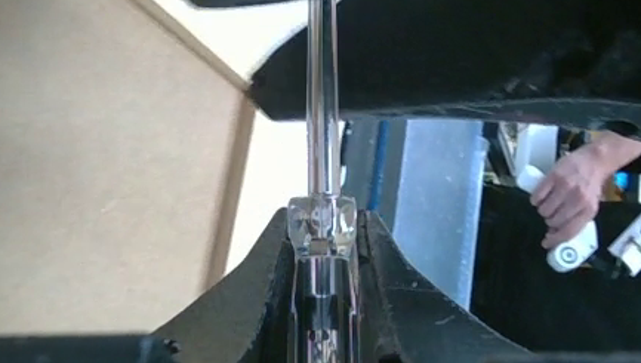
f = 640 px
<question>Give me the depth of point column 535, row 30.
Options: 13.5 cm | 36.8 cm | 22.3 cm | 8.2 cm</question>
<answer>13.5 cm</answer>
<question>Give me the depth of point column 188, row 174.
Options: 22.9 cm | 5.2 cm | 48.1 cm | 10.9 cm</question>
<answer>22.9 cm</answer>
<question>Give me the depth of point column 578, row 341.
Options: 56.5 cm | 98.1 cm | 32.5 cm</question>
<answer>98.1 cm</answer>
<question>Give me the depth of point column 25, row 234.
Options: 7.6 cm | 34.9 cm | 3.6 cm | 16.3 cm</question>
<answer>16.3 cm</answer>
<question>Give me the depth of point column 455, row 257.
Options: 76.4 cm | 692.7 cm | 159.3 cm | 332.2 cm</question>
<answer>76.4 cm</answer>
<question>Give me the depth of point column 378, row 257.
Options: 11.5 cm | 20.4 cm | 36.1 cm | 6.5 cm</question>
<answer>11.5 cm</answer>
